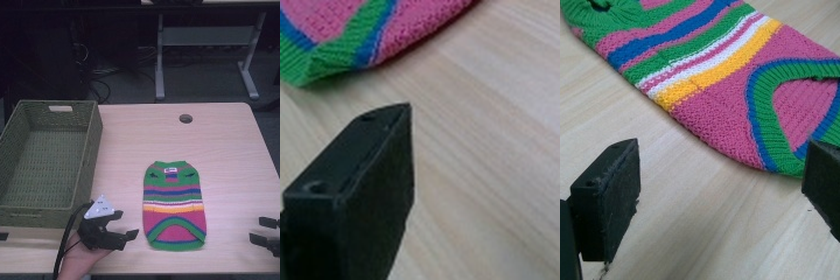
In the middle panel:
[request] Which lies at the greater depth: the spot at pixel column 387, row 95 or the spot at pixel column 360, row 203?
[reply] The spot at pixel column 387, row 95.
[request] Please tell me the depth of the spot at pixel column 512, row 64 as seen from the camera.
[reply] Roughly 17.6 cm.
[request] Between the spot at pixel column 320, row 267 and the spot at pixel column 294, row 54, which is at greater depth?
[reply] The spot at pixel column 294, row 54.
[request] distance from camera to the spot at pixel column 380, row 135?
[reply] Roughly 8.6 cm.
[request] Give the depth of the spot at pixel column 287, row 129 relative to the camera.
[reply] Roughly 21.3 cm.
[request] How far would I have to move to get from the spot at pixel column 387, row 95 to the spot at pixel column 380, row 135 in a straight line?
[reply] Roughly 11.2 cm.
